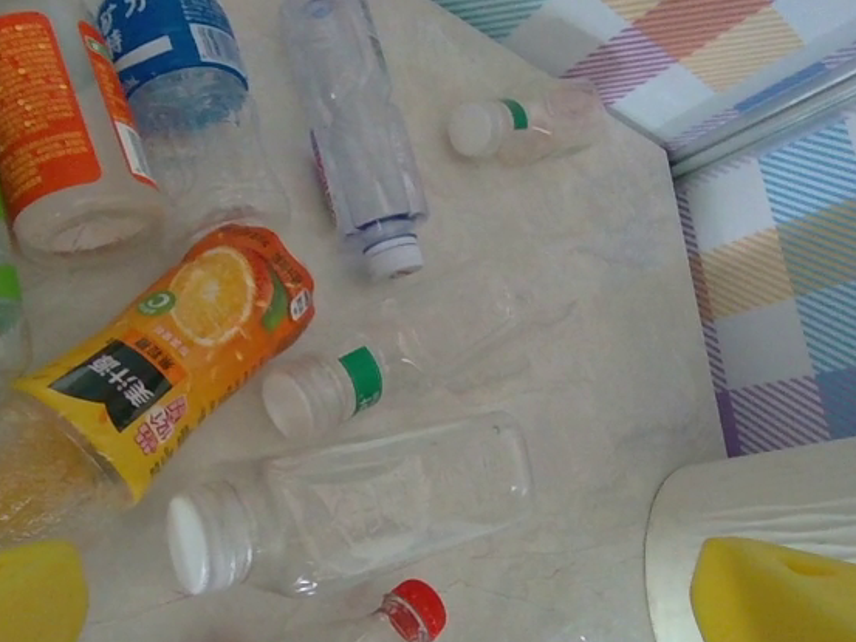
If a push sent the blue-labelled bottle at [183, 62] sliding toward the orange-and-white labelled bottle at [51, 116], which direction would it head from the camera's viewpoint, right or left?

left

Should a centred tool travel away from or towards the left side of the frame to grab the blue-labelled bottle at [183, 62]?

towards

Which way would you flick the orange-and-white labelled bottle at [51, 116], left or right from the camera's view, to widen its gap to the white cap at [203, 540]?

left

If the white cap at [203, 540] were dragged vertically to the bottom of the photo, would the bottom-left quarter contain it?

yes

